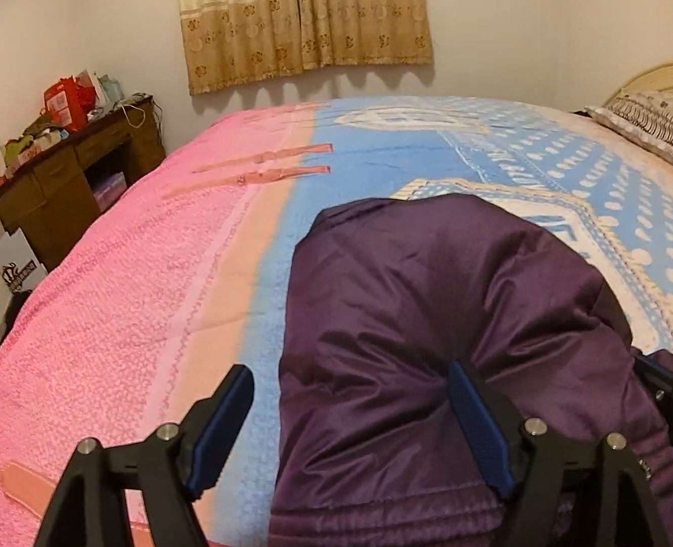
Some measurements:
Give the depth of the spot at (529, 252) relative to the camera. 12.0cm
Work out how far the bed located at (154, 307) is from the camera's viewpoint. 26.7cm
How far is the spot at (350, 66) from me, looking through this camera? 156.6cm
